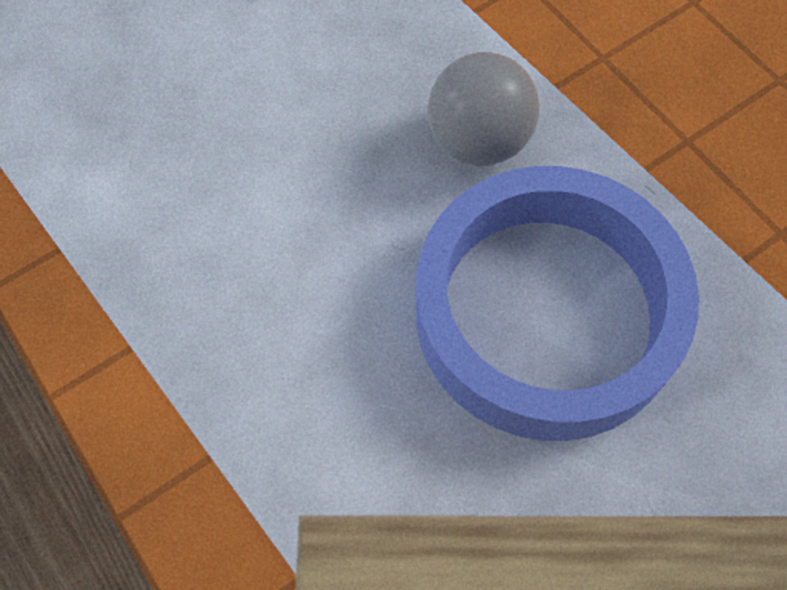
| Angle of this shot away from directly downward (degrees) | 24 |
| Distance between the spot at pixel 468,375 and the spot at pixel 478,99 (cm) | 10.1 |
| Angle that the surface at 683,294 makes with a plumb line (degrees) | 90 |
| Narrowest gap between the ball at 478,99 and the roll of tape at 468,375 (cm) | 0.9 |
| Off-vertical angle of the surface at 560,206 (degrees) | 0 |
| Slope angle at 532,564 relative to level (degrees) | 0 |
